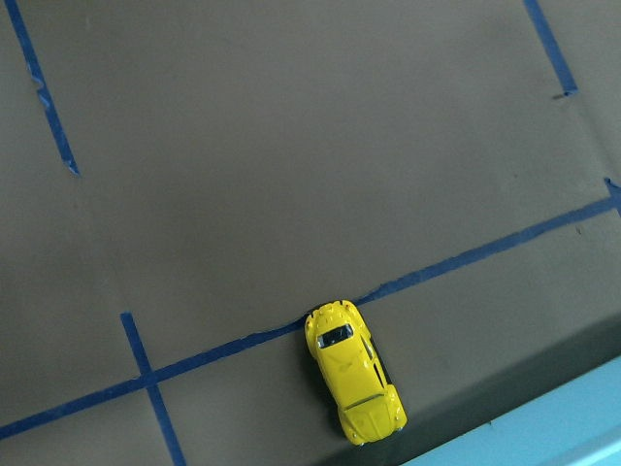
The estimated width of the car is forty-four millimetres.
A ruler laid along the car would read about one hundred five millimetres.
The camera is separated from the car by three hundred twenty millimetres.
